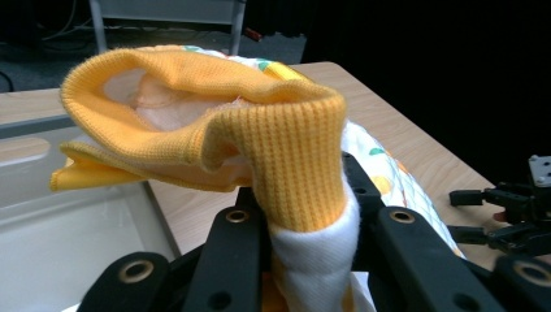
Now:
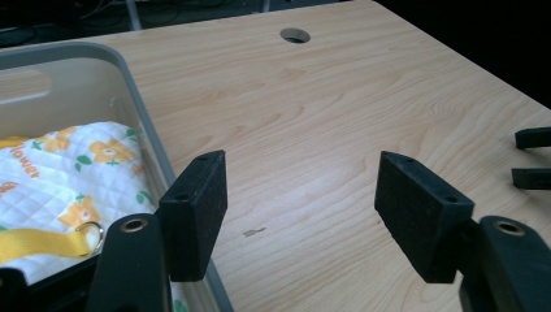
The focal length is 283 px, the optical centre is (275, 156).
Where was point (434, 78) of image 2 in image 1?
[386, 140]
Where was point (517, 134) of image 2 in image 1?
[451, 194]
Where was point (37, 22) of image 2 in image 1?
out of view
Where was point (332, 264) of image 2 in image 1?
out of view
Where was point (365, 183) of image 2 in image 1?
hidden
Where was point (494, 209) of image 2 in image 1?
hidden
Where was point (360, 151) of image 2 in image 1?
hidden
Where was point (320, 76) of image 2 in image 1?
hidden
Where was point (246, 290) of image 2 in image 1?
out of view
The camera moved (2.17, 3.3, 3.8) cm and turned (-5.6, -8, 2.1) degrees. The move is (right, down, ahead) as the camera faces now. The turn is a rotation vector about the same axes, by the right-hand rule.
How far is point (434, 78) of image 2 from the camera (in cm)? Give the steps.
In image 1: (386, 140)
Lens distortion: small
Without the rotation = (386, 140) rotated by (5.6, 8, -2.1) degrees = (435, 105)
Parallax in y = 105 - 78 = 27 px
Pixels from centre = 105 - 156 = -51 px
Depth = (focal length * move down - pixels from centre * move ahead) / parallax = (283 * 3.3 - (-51) * 3.8) / 27 = (933.9 - (-193.8)) / 27 = 1127.7 / 27 = 41.8 cm
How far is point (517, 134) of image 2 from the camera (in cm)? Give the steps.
In image 1: (451, 194)
Lens distortion: small
Without the rotation = (451, 194) rotated by (5.6, 8, -2.1) degrees = (511, 161)
Parallax in y = 161 - 134 = 27 px
Pixels from centre = 161 - 156 = 5 px
Depth = (focal length * move down - pixels from centre * move ahead) / parallax = (283 * 3.3 - 5 * 3.8) / 27 = (933.9 - 19) / 27 = 914.9 / 27 = 33.9 cm
